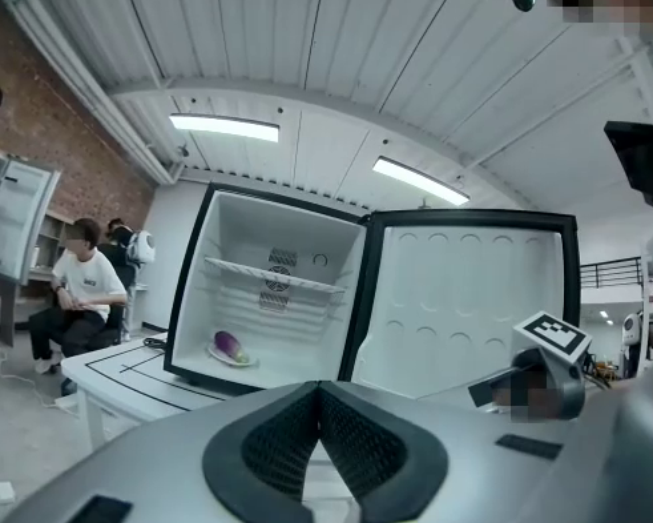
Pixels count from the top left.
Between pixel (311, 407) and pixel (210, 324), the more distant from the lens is pixel (210, 324).
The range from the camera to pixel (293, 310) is 2.1 ft.
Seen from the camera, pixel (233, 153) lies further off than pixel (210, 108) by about 2.8 ft.
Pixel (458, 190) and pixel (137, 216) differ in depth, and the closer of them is pixel (458, 190).
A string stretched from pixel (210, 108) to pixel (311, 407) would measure 9.4 ft.
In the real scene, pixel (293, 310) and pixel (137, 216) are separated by 12.4 ft, point to point.
